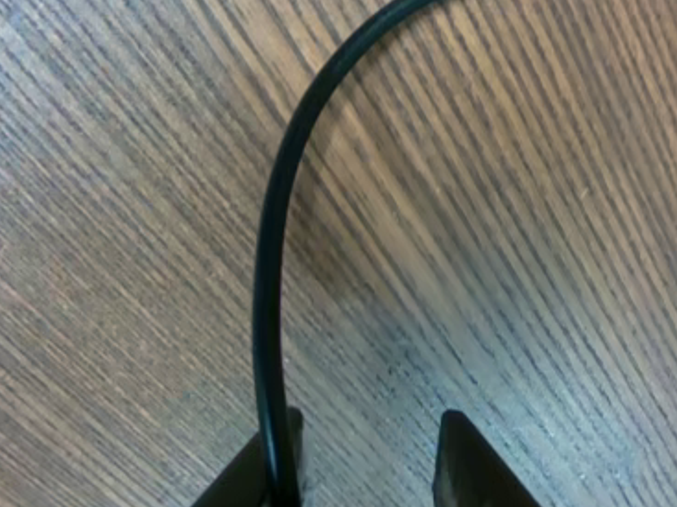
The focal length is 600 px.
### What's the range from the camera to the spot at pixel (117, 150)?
0.100 m from the camera.

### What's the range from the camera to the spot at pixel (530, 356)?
0.122 m from the camera.

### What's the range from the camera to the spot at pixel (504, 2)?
0.096 m from the camera.

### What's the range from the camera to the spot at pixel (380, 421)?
0.125 m from the camera.

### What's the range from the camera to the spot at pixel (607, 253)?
0.114 m from the camera.

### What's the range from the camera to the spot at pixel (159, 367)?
0.116 m from the camera.

